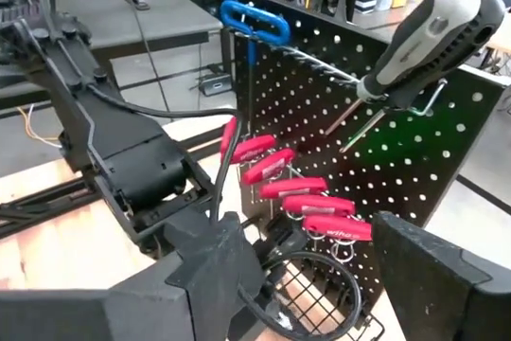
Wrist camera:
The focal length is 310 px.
To keep the blue T-handle key @ 254,22 from colliding with the black-handled screwdriver @ 431,43, which sideways direction in the image should it not be moved, right or left?
Options: right | left

right

If the frame stays fixed, which way must the picture move to put the black-handled screwdriver @ 431,43 in the centre, right or left?
Options: right | left

left

